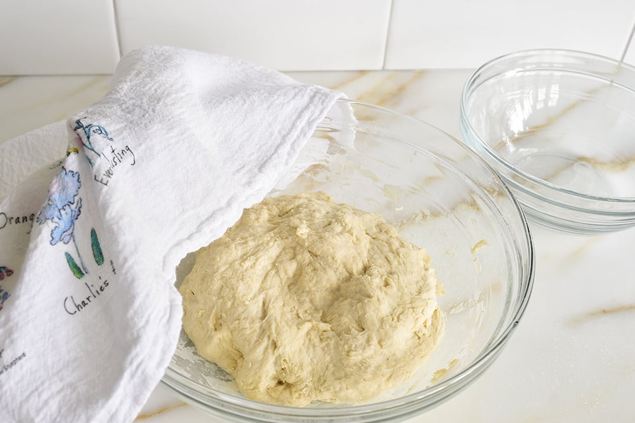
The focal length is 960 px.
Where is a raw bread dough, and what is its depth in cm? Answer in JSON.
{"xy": [314, 303], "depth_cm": 63.4}
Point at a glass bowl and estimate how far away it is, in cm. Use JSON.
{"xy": [425, 218], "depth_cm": 73.1}
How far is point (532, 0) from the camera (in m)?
0.83
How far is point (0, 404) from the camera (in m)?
0.52
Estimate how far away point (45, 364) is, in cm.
52.4
